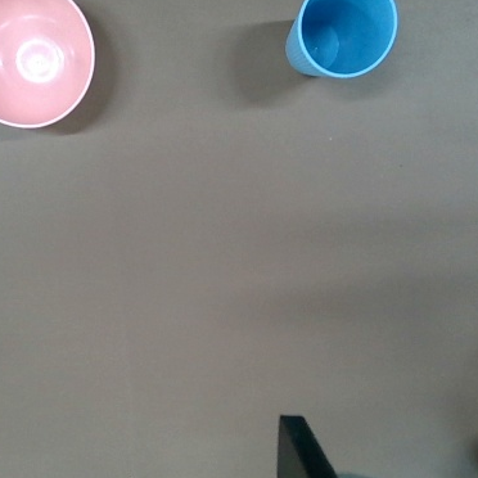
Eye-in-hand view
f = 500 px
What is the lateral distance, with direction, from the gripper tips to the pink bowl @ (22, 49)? 13.6 centimeters left or so.
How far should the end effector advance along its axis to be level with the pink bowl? About 36.8 centimeters along the axis.
